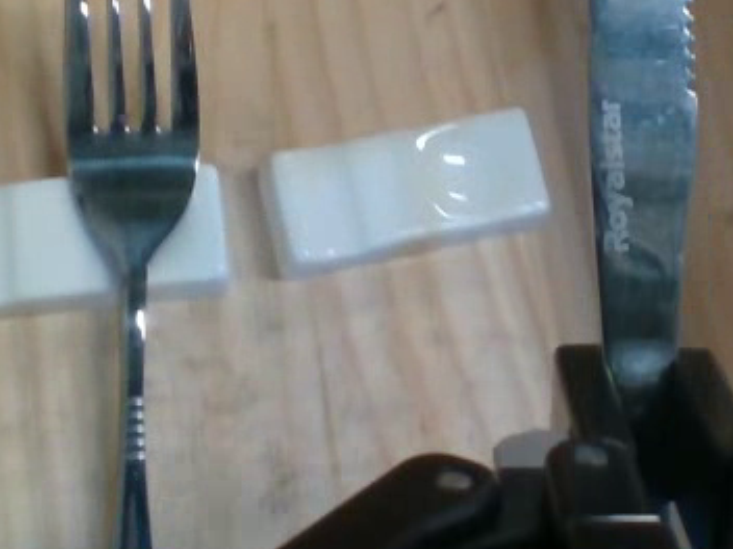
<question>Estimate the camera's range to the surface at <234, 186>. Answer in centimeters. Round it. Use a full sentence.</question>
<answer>The distance between the lens and the surface at <234, 186> is 34 cm.</answer>
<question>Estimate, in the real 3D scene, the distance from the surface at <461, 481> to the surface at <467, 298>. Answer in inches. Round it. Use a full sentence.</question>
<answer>distance from the surface at <461, 481> to the surface at <467, 298> is roughly 8 in</answer>
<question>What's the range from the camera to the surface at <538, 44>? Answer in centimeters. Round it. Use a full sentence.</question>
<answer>The distance from the camera to the surface at <538, 44> is 36 cm.</answer>
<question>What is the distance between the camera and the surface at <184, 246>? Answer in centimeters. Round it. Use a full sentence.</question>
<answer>The surface at <184, 246> is at a depth of 32 cm.</answer>
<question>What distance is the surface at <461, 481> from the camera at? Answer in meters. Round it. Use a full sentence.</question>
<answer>The camera is separated from the surface at <461, 481> by 0.14 m.</answer>
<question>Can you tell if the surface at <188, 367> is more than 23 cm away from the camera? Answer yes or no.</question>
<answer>yes</answer>
